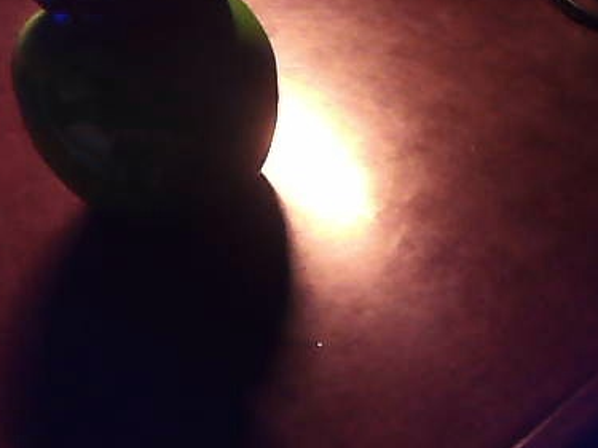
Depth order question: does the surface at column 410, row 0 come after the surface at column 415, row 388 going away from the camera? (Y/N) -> Y.
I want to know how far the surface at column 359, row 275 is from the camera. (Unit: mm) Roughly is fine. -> About 229 millimetres.
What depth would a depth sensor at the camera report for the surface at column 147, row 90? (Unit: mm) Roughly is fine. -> About 205 millimetres.
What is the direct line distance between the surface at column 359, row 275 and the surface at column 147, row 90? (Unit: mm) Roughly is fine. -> About 84 millimetres.
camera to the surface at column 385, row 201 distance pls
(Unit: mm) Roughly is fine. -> About 253 millimetres.
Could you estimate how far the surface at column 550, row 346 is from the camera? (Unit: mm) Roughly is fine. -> About 203 millimetres.
